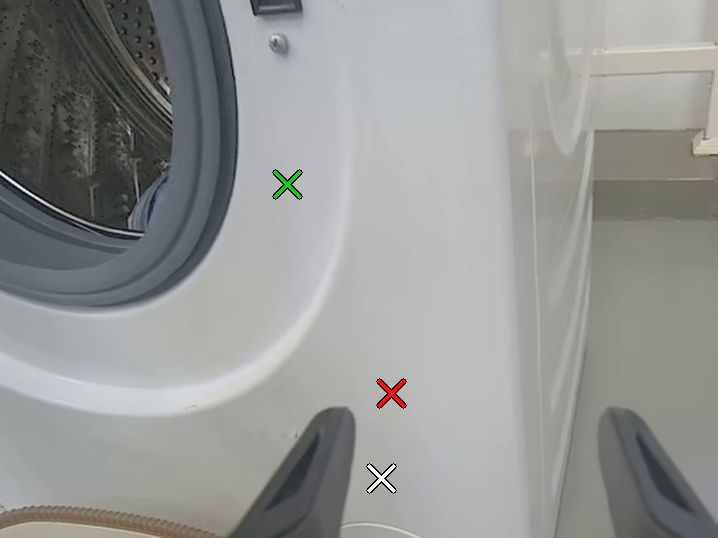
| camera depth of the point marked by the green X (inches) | 12 |
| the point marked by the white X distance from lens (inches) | 15 |
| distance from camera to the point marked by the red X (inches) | 13 |
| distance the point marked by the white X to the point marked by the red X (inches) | 3 |
